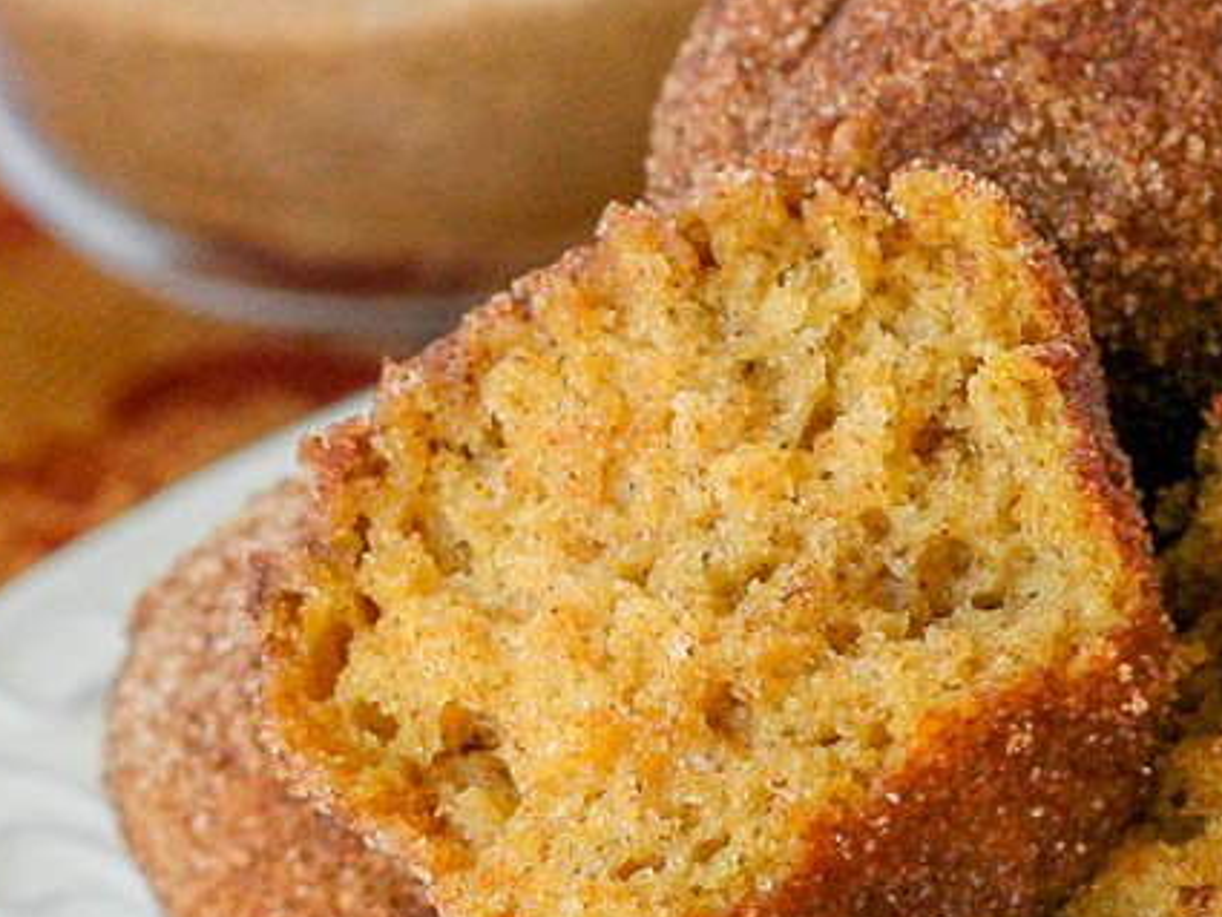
viewer distance to the surface at (918, 245) - 34 centimeters.
the surface at (743, 225) z distance from camera - 35 centimeters.
depth to the cinnamon sugar coated muffin seen at (740, 616) - 33 centimeters.
distance between the cinnamon sugar coated muffin seen at (740, 616) and the surface at (961, 127) - 3 centimeters.
distance from the surface at (973, 492) to the surface at (743, 225) - 2 centimeters.
